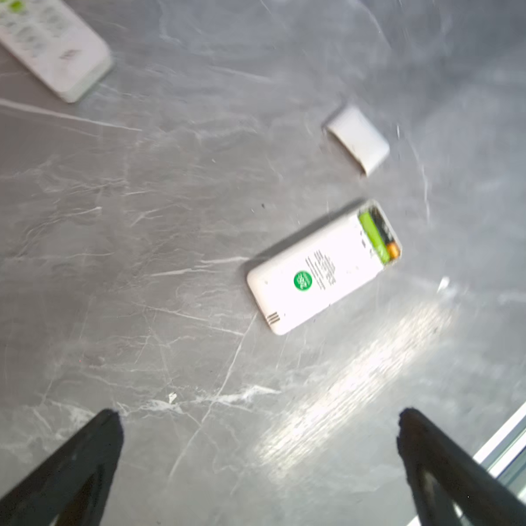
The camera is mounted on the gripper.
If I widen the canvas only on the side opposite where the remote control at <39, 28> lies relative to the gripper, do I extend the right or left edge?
Right.
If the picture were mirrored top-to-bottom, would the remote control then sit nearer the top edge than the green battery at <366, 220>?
No.
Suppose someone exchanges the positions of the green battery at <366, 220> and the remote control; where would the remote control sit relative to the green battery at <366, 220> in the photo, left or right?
Right.
